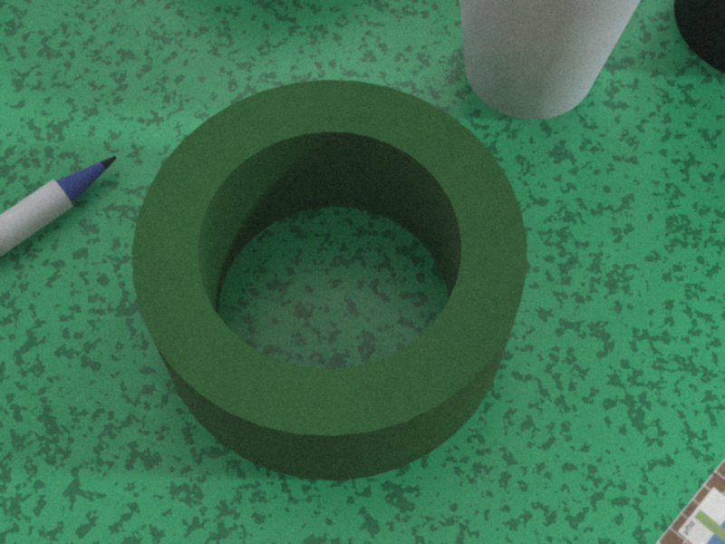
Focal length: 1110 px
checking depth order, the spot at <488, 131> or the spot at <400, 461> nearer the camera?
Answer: The spot at <400, 461>.
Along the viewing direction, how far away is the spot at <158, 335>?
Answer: 31 cm.
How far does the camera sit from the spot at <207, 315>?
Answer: 31 cm.
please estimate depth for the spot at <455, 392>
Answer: 30 cm.
